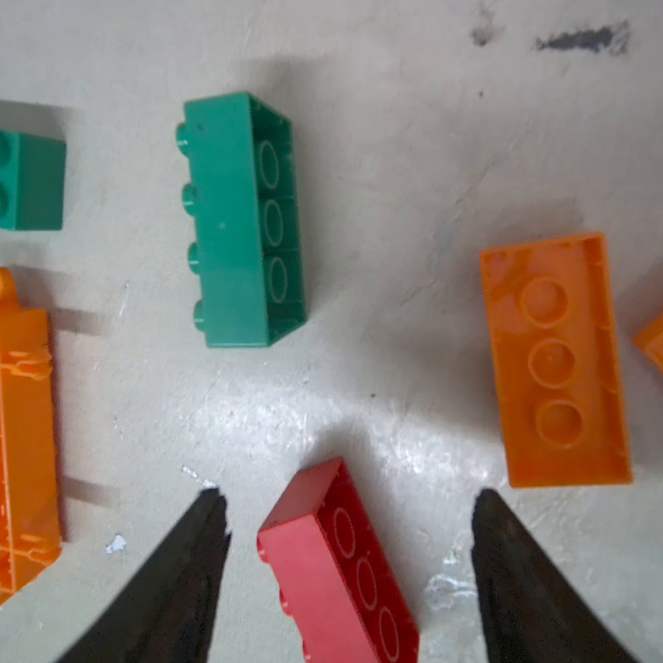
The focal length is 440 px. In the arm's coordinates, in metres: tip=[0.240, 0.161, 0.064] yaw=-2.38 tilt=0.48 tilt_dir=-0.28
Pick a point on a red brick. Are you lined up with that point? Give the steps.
Red brick: pixel (339, 567)
Spot straight below the gripper: (384, 429)
Error right in the image ~ -0.007 m
Error up in the image ~ -0.026 m
Image right, in the arm's axes = (cos(yaw), sin(yaw)) = (cos(-2.38), sin(-2.38)) = (-0.724, -0.690)
Image up, in the arm's axes = (-sin(yaw), cos(yaw)) = (0.690, -0.724)
Move = error right * image right + error up * image up = -0.007 * (-0.724, -0.690) + (-0.026) * (0.690, -0.724) = (-0.013, 0.024) m
New position = tip + move = (0.240, 0.161) + (-0.013, 0.024) = (0.227, 0.185) m
Distance to move = sqrt((-0.013)**2 + 0.024**2) = 0.027 m
Lined up (within 0.02 m)? 0.027 >= 0.02, so no
